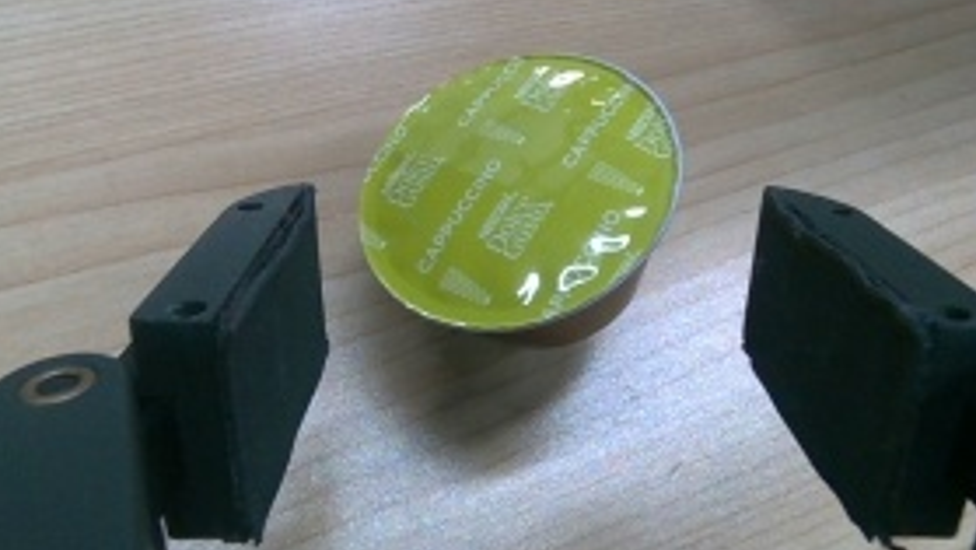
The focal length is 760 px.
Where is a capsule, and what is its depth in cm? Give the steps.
Position in the image: (519, 190)
Endpoints: (362, 194), (676, 194)
Span in pixels = 676 − 362 = 314 px
Actual span ≈ 5.2 cm
Distance = focal length × actual span ÷ span in pixels = 760 × 5.2 ÷ 314 = 12.6 cm
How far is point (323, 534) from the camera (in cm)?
12.2
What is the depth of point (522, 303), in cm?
11.0
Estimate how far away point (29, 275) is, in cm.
13.9
